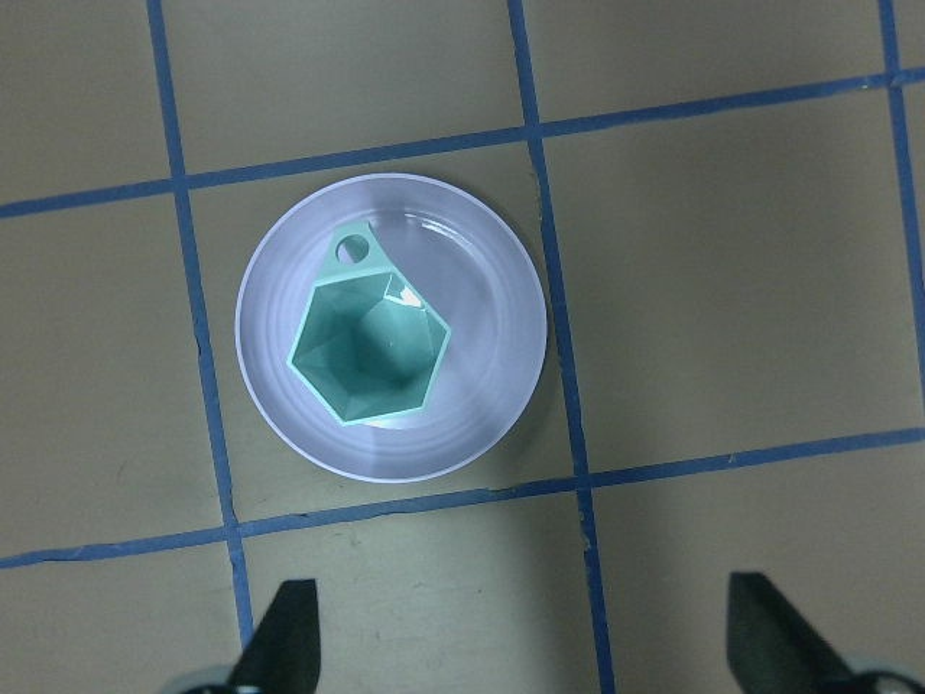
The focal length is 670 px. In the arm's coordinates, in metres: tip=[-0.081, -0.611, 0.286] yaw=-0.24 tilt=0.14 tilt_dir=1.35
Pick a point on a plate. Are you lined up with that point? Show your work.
Plate: at (454, 249)
Spot straight below the gripper: (491, 448)
Error right in the image ≈ -0.022 m
Error up in the image ≈ 0.131 m
Image right, in the arm's axes = (cos(yaw), sin(yaw)) = (cos(-0.24), sin(-0.24)) = (0.971, -0.238)
Image up, in the arm's axes = (-sin(yaw), cos(yaw)) = (0.238, 0.971)
Move = error right × image right + error up × image up = -0.022 × (0.971, -0.238) + 0.131 × (0.238, 0.971) = (0.010, 0.132) m
Target = tip + move = (-0.081, -0.611) + (0.010, 0.132) = (-0.071, -0.479) m
Distance to move = √(0.010² + 0.132²) = 0.132 m
Lined up (within 0.02 m)? 0.132 ≥ 0.02, so no
